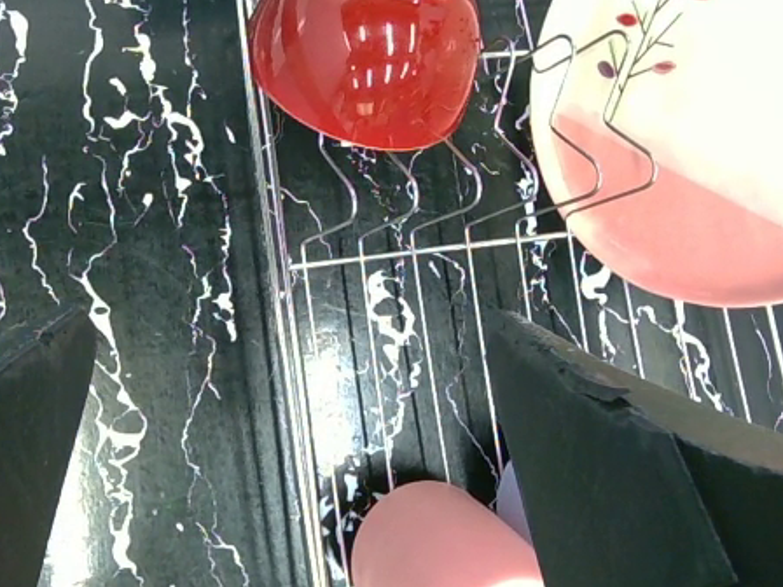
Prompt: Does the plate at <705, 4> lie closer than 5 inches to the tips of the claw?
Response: No

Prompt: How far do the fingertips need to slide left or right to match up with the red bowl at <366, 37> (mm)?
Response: Right: 28 millimetres

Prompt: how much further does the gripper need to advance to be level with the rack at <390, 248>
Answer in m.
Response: 0.167 metres

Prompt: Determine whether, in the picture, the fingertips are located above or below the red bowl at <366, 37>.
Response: Below

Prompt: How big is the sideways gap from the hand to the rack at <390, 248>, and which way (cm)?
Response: Right: 5.2 centimetres

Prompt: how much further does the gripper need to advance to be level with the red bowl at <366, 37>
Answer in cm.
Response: 16.5 centimetres

